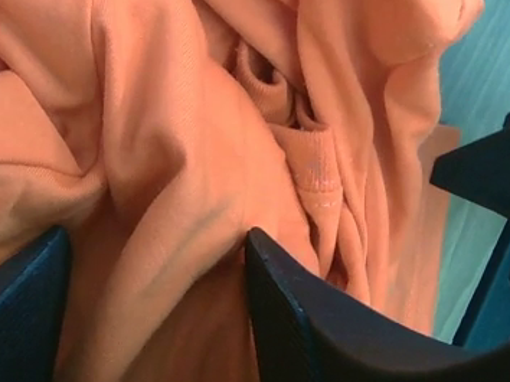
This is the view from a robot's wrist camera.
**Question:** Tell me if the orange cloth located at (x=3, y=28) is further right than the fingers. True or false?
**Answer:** False

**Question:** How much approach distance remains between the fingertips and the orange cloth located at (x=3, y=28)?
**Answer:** 0.029 meters or so.

